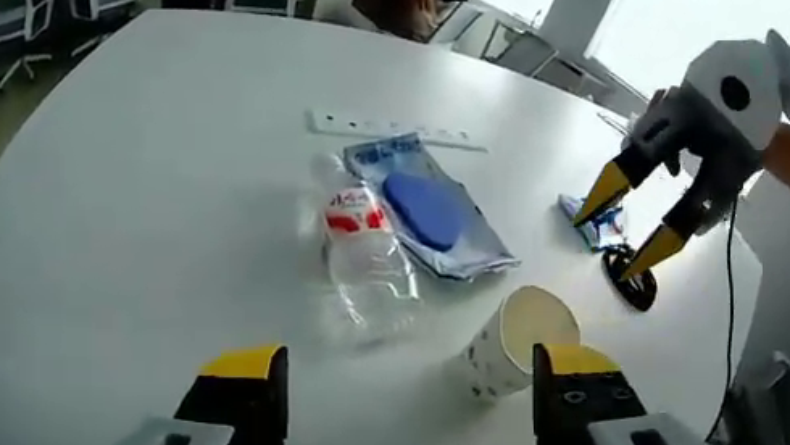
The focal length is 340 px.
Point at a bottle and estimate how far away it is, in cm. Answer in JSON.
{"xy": [374, 297], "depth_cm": 23.6}
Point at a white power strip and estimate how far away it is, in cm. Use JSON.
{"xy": [324, 121], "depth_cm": 45.1}
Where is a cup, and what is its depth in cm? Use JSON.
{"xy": [495, 366], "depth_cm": 19.3}
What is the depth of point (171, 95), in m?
0.378
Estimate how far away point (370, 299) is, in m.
0.236
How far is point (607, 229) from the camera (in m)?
0.498
